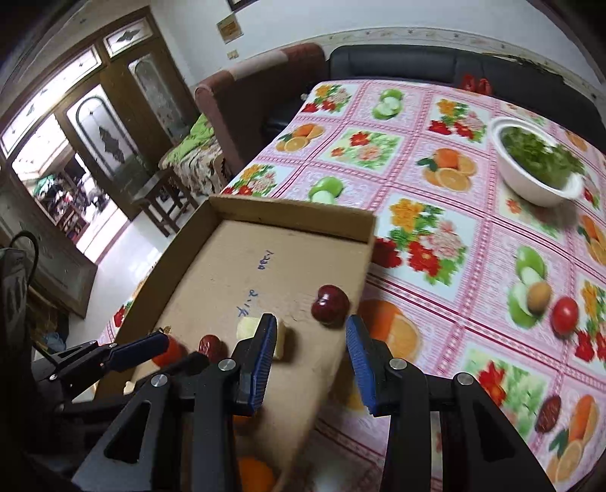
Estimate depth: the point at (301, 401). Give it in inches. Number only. 5.7
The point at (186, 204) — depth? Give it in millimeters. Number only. 1727
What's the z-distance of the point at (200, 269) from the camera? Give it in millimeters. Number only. 242
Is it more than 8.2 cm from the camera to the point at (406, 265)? Yes.
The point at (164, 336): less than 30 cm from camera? Yes.
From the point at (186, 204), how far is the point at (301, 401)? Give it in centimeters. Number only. 196.7
